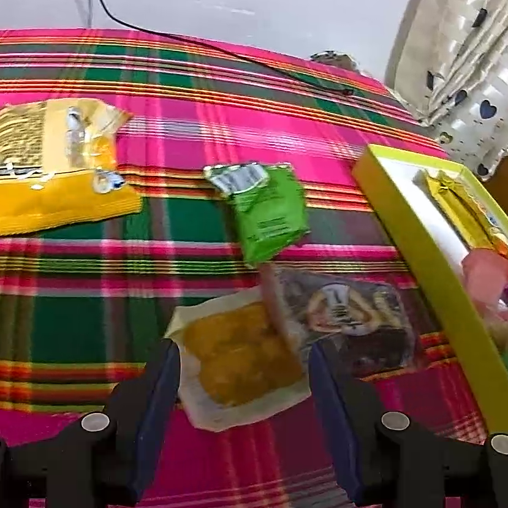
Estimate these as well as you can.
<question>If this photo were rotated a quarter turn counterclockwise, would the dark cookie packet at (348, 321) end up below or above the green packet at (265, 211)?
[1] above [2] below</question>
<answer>1</answer>
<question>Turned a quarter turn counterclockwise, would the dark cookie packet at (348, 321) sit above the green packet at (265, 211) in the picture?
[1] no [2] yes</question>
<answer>2</answer>
